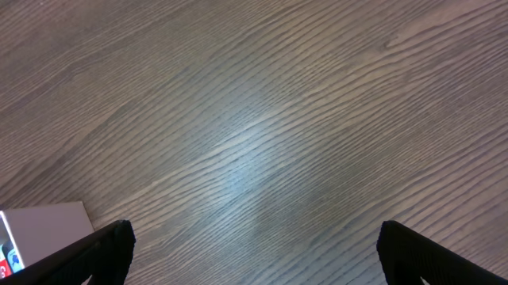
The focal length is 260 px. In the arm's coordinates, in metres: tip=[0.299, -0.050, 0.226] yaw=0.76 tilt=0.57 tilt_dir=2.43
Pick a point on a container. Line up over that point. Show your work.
Container: pixel (44, 226)
Spot straight below the gripper: (264, 195)
Offset right in the image ≈ -0.237 m
Offset up in the image ≈ -0.031 m
Image right, in the arm's axes = (cos(yaw), sin(yaw)) = (cos(0.76), sin(0.76)) = (0.725, 0.689)
Image up, in the arm's axes = (-sin(yaw), cos(yaw)) = (-0.689, 0.725)
Move = offset right × image right + offset up × image up = -0.237 × (0.725, 0.689) + (-0.031) × (-0.689, 0.725) = (-0.150, -0.186) m
New position = tip + move = (0.299, -0.050) + (-0.150, -0.186) = (0.149, -0.236) m
Distance to move = √((-0.150)² + (-0.186)²) = 0.239 m
Lined up before moving (within 0.02 m)? 0.239 ≥ 0.02, so no
